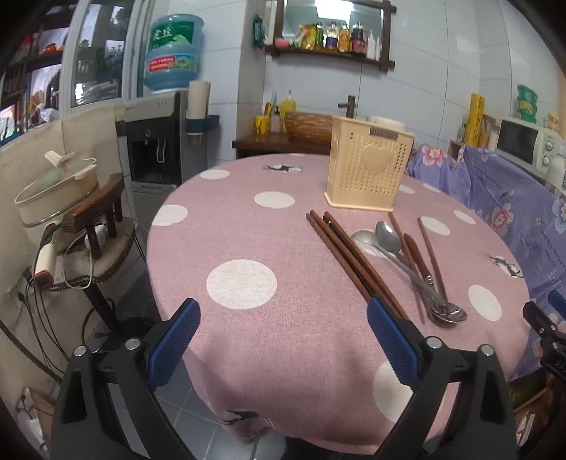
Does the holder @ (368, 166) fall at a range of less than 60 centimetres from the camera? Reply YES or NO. YES
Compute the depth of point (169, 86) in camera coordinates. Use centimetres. 67.6 centimetres
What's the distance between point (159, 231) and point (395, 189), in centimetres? 39.8 centimetres
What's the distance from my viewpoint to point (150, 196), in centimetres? 88.3 centimetres
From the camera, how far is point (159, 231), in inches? 10.7 inches
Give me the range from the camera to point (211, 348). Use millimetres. 147 millimetres
